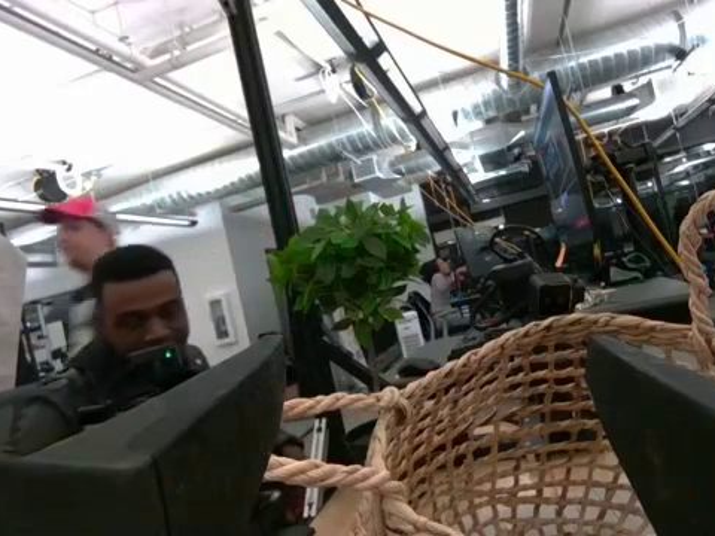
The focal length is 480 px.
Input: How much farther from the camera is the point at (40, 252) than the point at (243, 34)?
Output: The point at (40, 252) sits 4.68 m further back.
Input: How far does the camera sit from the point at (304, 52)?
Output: Depth: 3.85 m.
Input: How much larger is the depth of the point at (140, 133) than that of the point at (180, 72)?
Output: The gap is 0.76 m.
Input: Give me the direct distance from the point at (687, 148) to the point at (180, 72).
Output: ~5.24 m
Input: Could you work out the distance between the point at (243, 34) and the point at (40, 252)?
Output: The distance is about 5.70 m.
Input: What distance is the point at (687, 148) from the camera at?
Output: 5.12 m from the camera.
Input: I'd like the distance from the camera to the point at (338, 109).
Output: 4.89 m.
